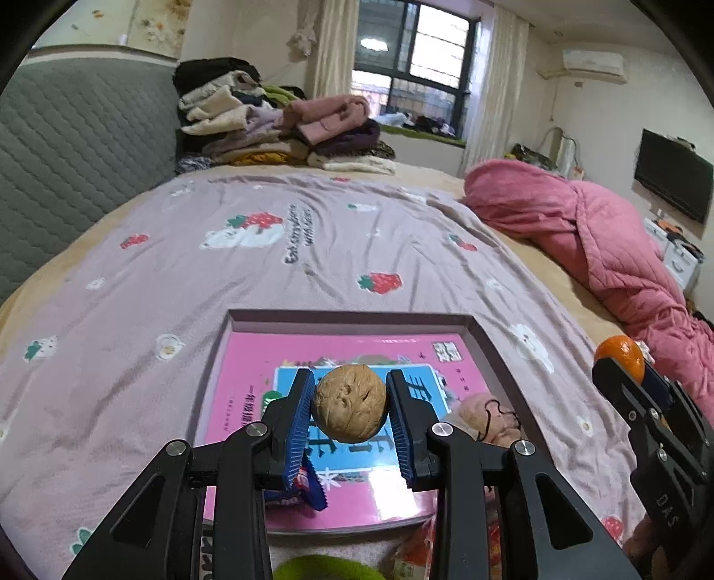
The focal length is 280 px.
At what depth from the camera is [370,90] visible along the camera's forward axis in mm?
2526

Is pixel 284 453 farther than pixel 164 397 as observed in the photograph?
No

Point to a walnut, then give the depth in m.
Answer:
(350,408), 0.098 m

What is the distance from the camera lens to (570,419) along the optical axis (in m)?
0.234

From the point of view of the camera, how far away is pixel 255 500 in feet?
0.172

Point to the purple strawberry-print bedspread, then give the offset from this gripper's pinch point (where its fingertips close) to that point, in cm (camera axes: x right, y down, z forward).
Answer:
[313,250], offset (-6.7, -13.0, 33.0)

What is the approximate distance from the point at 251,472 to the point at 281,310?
24.9cm

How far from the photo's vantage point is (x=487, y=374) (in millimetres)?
286

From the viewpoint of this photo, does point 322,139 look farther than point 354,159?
No

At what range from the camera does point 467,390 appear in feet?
0.888

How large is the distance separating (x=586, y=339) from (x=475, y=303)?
0.784ft

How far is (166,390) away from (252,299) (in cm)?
16.5

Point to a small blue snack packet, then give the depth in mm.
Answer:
[308, 486], 161 mm

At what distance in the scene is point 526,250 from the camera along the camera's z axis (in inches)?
25.90

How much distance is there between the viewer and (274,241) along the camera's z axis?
46.9 cm

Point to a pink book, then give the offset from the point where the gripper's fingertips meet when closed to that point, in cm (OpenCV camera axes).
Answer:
(268,379), offset (-8.3, 3.8, 12.6)

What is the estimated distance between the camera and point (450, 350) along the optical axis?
12.51 inches

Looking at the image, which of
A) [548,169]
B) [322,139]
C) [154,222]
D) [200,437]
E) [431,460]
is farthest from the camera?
[548,169]

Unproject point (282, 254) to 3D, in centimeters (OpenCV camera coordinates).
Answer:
(-11.5, -8.6, 43.9)

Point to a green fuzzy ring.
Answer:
[321,569]

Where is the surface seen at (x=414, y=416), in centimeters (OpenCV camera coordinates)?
(2.1, 3.8, 8.8)

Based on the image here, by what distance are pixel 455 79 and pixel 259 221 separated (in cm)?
358.8

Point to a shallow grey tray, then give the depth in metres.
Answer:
(353,318), 0.318 metres
